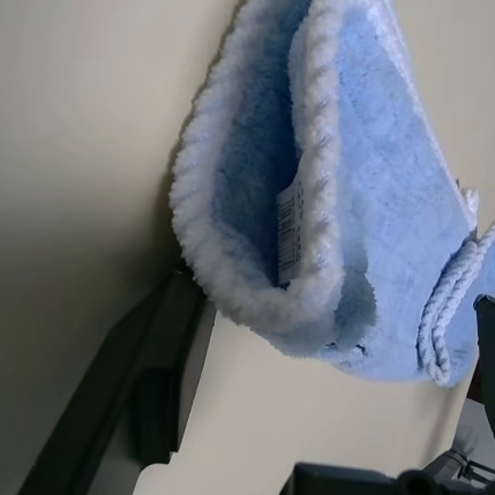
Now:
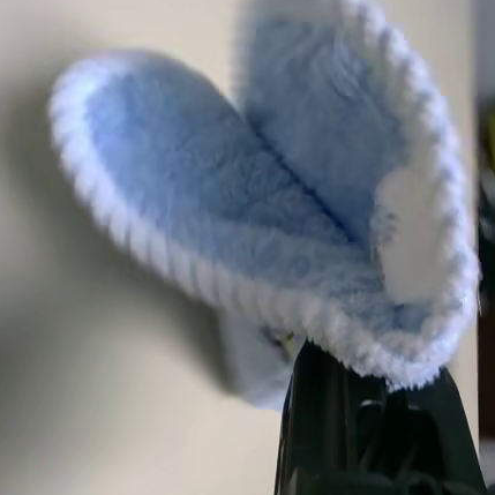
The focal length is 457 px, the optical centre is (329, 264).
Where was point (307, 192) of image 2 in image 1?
moved
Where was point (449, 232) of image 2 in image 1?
moved
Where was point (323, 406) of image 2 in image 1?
on the gripper
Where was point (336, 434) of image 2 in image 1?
on the gripper
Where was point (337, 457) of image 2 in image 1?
on the gripper
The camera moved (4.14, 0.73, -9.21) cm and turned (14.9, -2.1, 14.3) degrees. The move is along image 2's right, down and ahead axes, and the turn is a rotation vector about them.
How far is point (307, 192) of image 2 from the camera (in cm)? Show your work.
Same point in image 1: it moved, so can't triangulate
Depth by eye ≈ 13.4 cm
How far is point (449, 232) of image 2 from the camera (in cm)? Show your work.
Same point in image 1: it moved, so can't triangulate
Depth by eye ≈ 8.8 cm
